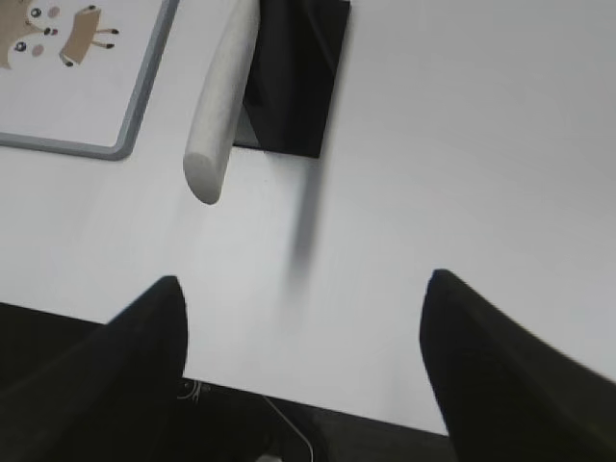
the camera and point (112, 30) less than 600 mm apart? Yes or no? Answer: Yes.
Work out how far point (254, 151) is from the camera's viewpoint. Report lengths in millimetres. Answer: Approx. 396 mm.
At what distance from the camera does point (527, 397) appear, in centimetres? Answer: Approx. 7.0 cm.
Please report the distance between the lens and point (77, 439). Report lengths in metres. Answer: Approx. 0.066 m.
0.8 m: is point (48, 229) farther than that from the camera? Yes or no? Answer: No.
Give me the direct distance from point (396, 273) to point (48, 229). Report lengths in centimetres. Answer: Approx. 28.0 cm.
